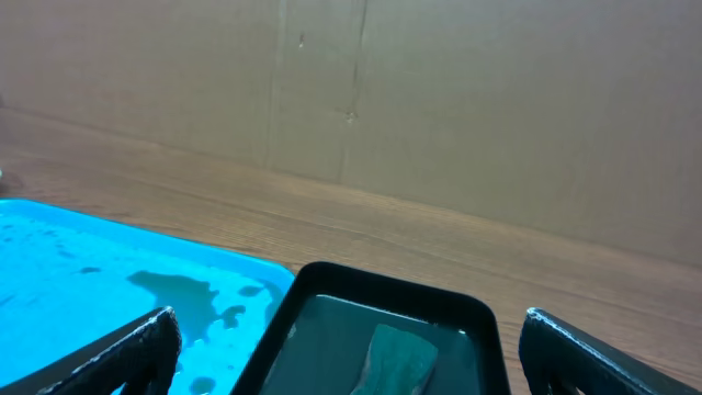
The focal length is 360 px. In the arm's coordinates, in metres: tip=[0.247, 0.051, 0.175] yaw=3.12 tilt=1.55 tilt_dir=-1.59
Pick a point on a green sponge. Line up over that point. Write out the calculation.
Green sponge: pixel (400, 357)
Where the gripper would land: below the picture
Error right in the picture ≈ 0.062 m
Error up in the picture ≈ 0.129 m
Picture right, in the arm's axes = (cos(yaw), sin(yaw)) = (cos(3.12), sin(3.12)) = (-1.000, 0.022)
Picture up, in the arm's axes = (-sin(yaw), cos(yaw)) = (-0.022, -1.000)
Move = error right · picture right + error up · picture up = 0.062 · (-1.000, 0.022) + 0.129 · (-0.022, -1.000) = (-0.065, -0.128) m
Target = tip + move = (0.247, 0.051) + (-0.065, -0.128) = (0.182, -0.077) m
Length of the move = √((-0.065)² + (-0.128)²) = 0.144 m
Lined up before moving (within 0.02 m)? 0.144 ≥ 0.02, so no
